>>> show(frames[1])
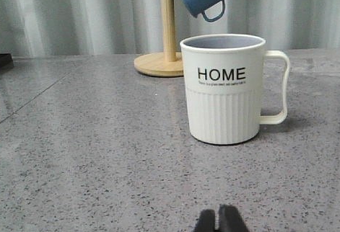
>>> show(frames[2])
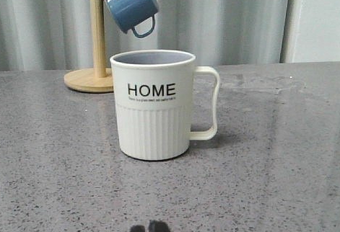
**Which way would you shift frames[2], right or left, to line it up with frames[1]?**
right

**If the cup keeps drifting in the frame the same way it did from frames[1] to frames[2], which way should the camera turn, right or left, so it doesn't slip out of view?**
left

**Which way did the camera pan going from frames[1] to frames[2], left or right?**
right

